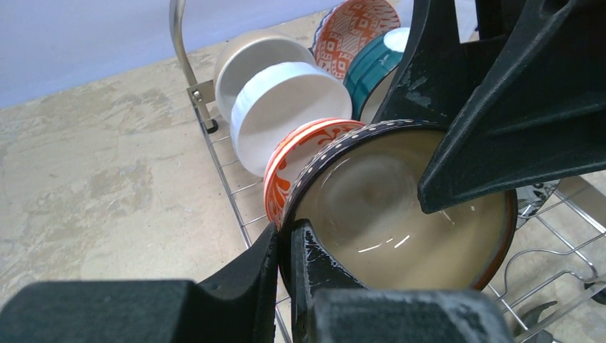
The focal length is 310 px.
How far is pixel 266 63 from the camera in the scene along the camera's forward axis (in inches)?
11.86

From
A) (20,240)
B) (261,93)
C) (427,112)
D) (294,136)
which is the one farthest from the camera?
(20,240)

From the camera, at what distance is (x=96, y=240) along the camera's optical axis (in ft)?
1.069

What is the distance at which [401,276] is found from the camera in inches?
6.37

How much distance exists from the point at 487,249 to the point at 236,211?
25.3cm

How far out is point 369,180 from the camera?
15.5cm

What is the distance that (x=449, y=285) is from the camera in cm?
15.7

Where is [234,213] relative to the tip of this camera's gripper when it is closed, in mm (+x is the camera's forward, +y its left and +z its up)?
(193, 74, -18)

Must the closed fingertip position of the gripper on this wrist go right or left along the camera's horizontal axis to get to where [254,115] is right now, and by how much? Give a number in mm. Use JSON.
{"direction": "left", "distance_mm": 36}

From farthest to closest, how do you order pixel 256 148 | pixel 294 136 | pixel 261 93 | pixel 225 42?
pixel 225 42 > pixel 256 148 > pixel 261 93 > pixel 294 136

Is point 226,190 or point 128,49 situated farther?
point 128,49

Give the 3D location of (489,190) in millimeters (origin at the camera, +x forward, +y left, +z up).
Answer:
(123, -73, -6)

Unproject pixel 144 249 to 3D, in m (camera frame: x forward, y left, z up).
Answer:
(0.319, 0.170, -0.078)

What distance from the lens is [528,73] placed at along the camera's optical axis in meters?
0.108

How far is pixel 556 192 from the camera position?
338 mm

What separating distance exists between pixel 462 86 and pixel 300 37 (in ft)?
1.414

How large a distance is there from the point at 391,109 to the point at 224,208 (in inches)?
9.06

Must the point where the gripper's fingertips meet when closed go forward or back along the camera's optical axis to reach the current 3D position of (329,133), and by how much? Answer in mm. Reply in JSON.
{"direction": "forward", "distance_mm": 77}

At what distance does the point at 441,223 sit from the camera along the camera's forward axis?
0.163m

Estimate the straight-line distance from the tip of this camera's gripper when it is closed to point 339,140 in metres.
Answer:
0.047

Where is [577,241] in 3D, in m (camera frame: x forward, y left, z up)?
(0.306, -0.272, -0.068)

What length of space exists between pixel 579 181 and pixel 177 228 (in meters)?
0.454

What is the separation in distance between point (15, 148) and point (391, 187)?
50.9 centimetres

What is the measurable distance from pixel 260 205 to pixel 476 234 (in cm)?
23.6

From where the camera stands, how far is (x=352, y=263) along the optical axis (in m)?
0.162

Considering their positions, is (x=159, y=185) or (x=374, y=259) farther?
(x=159, y=185)

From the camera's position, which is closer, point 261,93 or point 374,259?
point 374,259
